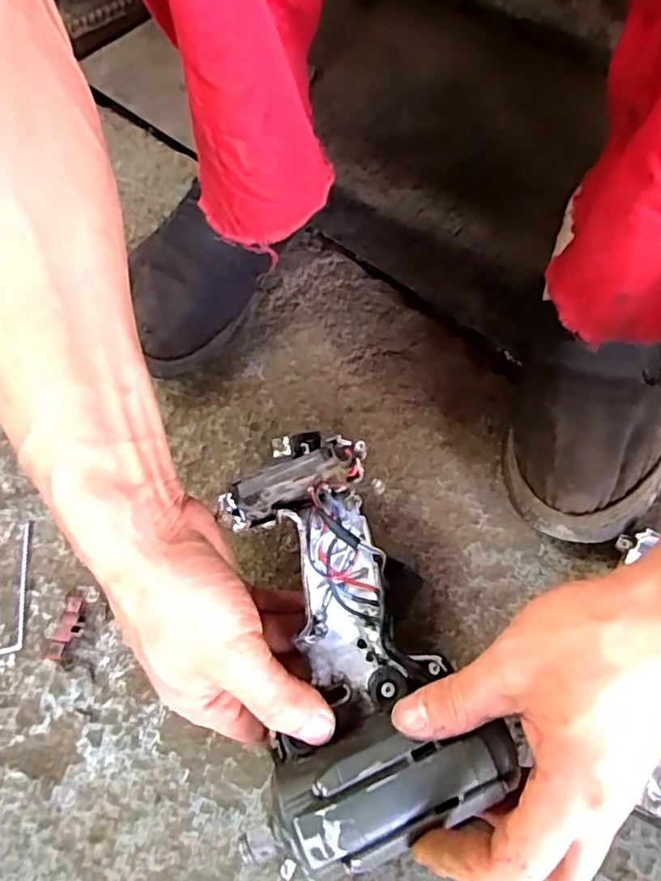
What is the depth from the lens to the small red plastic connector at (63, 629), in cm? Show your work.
Edge pixels: (81, 595), (53, 662)
Real size across the view: about 4.6 cm
Apparent size = sqrt((81 - 53)^2 + (662 - 595)^2) = 73 px
Focal length: about 600 px
Depth = focal length * real size / apparent size = 600 * 4.6 / 73 = 37.8 cm
